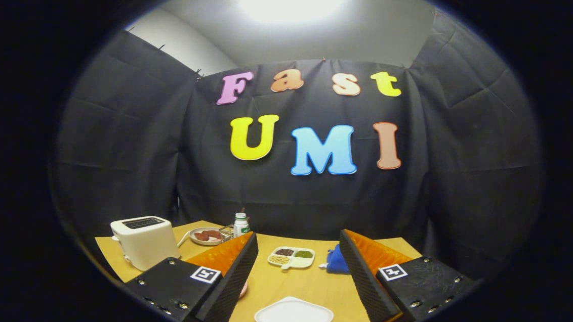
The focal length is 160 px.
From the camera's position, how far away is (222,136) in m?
0.962

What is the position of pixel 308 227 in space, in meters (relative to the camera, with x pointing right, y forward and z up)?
(0.103, 0.756, -0.387)

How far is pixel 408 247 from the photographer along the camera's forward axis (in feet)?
1.404

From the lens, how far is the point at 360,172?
2.416 ft

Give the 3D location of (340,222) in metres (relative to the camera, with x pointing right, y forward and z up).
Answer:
(0.264, 0.720, -0.348)

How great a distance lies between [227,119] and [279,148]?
438 mm

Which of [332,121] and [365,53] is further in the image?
[365,53]

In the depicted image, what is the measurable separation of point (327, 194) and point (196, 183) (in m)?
0.809

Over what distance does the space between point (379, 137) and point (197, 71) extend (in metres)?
1.510

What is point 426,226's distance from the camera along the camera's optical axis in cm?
58.0

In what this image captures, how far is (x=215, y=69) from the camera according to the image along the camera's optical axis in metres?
1.438

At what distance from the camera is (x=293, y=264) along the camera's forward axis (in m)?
0.426

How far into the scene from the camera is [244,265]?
0.095 m

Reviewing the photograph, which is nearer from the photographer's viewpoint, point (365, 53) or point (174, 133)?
point (174, 133)

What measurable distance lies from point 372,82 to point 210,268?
1103 millimetres

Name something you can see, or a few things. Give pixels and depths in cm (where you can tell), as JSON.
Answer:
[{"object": "toaster", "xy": [145, 241]}, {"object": "white plate", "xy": [293, 316]}, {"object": "worktop", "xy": [321, 283], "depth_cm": 32.0}]

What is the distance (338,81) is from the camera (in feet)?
2.732

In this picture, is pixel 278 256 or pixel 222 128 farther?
pixel 222 128
